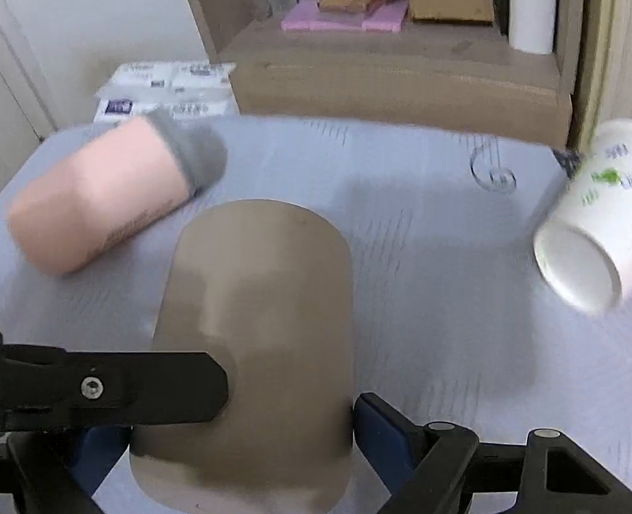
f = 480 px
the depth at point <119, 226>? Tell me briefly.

Approximately 26.0 centimeters.

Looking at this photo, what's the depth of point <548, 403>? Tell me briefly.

18.5 centimeters.

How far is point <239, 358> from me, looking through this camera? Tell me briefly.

The camera is 11.3 centimeters from point <239, 358>.

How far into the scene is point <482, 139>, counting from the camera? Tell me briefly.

Its depth is about 29.9 centimeters.

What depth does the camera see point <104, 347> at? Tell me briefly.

23.0 centimeters from the camera.

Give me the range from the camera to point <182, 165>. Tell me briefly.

26.2 centimeters or so.

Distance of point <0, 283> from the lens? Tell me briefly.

Around 27.3 centimeters.

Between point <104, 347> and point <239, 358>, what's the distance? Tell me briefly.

Around 15.0 centimeters.

